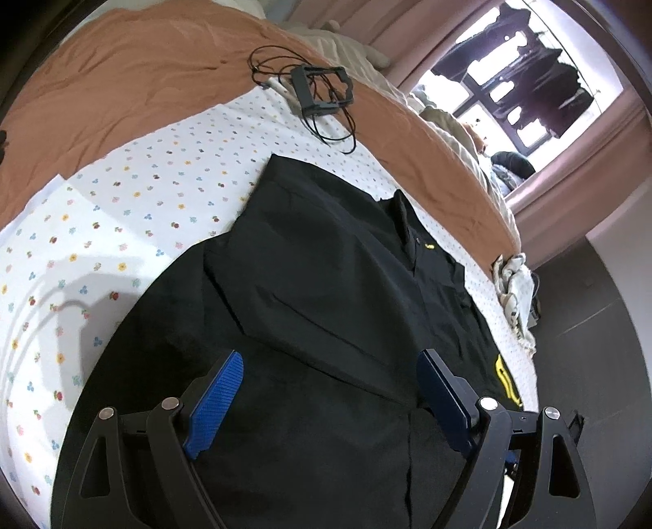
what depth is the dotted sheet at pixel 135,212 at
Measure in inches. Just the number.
6.6

